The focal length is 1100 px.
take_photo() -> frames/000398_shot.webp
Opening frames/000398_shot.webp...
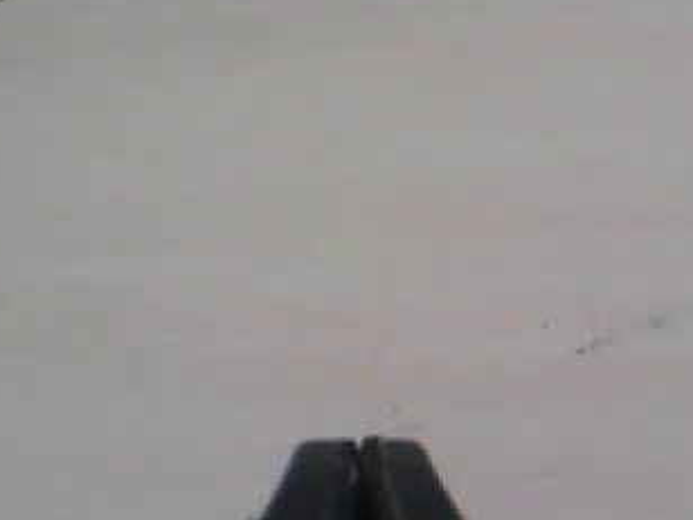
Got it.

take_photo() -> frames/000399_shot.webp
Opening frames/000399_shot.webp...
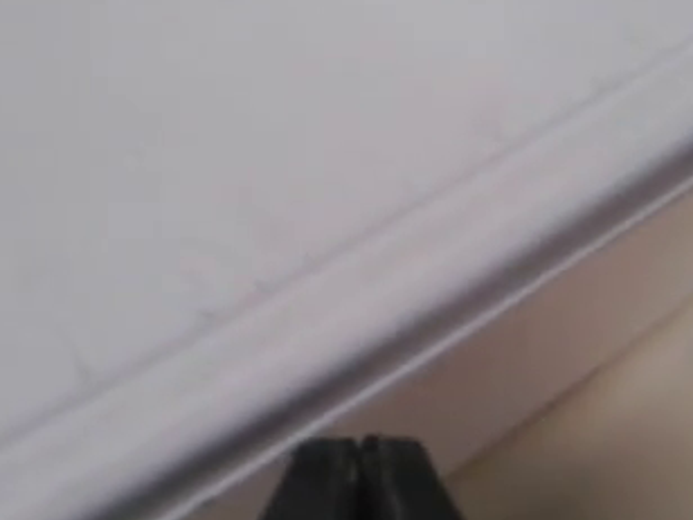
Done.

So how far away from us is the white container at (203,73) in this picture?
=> About 14 cm
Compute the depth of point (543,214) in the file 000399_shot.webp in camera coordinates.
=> About 13 cm
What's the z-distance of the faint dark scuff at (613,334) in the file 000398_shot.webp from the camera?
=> About 37 cm
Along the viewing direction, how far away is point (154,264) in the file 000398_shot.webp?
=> About 44 cm
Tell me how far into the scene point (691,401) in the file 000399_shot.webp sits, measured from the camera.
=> About 19 cm
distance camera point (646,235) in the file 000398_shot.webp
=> About 41 cm
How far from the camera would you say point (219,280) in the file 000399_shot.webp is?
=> About 12 cm
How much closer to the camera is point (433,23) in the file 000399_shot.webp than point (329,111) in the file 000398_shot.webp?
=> 36 cm
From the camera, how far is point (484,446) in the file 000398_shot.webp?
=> About 34 cm
